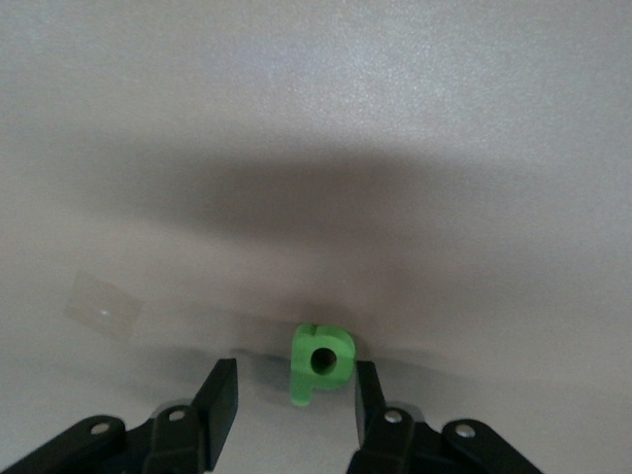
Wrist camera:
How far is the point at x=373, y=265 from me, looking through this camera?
146 mm
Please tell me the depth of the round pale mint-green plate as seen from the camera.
Not visible
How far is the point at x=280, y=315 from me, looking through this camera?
155 mm
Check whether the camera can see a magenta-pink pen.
No
